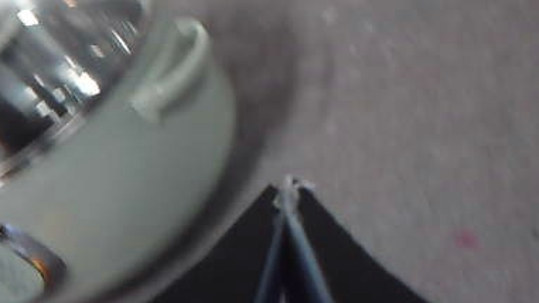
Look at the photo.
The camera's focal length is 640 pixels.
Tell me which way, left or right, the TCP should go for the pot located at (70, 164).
Left.
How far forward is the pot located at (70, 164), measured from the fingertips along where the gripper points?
8.2 in.
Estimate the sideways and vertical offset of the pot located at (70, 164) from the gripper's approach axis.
Left by 5.0 in, down by 4.2 in.
